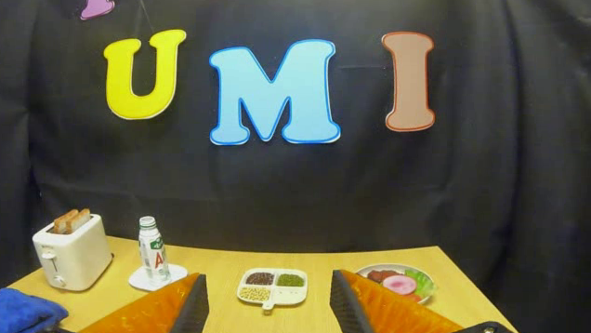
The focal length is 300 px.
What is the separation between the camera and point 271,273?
2.330 feet

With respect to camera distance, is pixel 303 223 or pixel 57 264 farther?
pixel 303 223

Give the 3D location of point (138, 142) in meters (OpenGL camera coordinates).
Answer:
(-0.487, 0.084, -0.860)

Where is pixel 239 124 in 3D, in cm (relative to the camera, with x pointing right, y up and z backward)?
(-15.3, 13.3, -81.7)

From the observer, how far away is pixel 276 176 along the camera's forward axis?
83.2 centimetres

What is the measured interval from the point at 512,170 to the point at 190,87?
1.032 metres

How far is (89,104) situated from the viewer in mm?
865

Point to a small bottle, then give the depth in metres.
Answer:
[152,248], 0.619 metres

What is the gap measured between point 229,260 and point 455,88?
0.862 m

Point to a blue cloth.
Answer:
[16,314]

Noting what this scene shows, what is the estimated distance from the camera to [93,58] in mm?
848

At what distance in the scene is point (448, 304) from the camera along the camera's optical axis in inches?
21.48

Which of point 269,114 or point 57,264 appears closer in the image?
point 57,264

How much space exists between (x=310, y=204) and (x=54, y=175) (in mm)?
984

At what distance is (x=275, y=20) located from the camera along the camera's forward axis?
0.788 meters

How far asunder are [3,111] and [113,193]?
71.9 cm

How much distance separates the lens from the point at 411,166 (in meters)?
0.814

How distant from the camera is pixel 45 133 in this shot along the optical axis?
898 millimetres

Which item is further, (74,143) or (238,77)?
(74,143)

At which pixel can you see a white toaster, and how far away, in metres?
(72, 252), 0.531 metres
